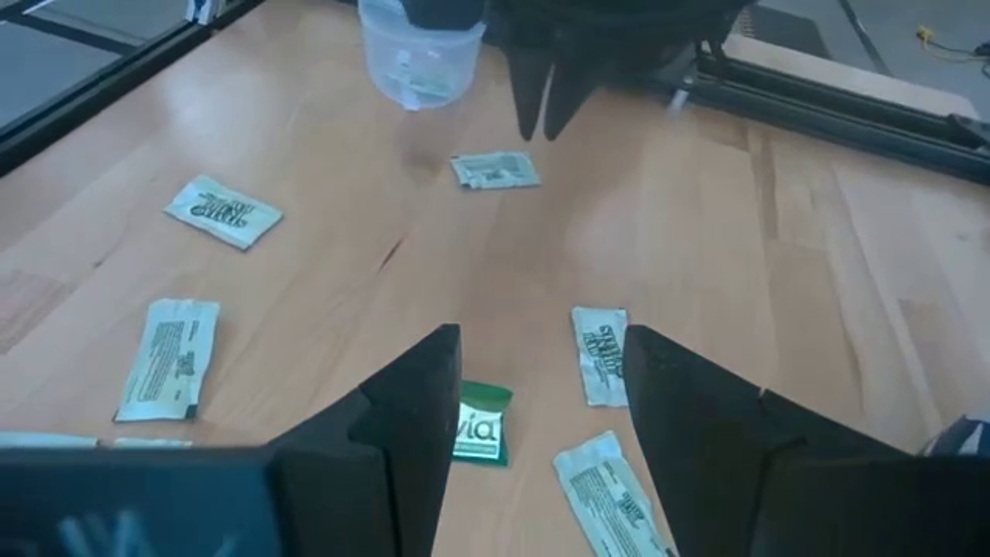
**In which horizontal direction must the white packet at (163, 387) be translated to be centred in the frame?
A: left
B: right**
B

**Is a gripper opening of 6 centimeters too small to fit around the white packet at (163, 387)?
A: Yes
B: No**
B

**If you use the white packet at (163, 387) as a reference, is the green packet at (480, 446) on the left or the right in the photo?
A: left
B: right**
B

